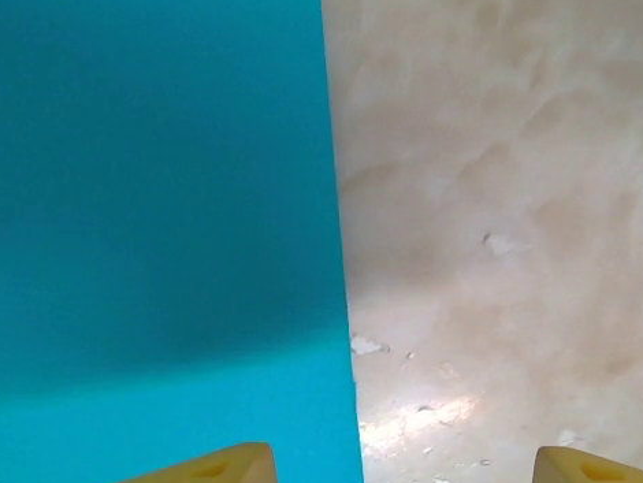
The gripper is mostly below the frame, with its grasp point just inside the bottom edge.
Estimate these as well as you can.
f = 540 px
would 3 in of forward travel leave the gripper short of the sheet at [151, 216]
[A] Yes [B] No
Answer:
[B]
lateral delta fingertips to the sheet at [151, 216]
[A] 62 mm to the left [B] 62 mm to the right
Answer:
[A]
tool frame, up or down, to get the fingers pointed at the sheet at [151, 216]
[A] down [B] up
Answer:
[B]
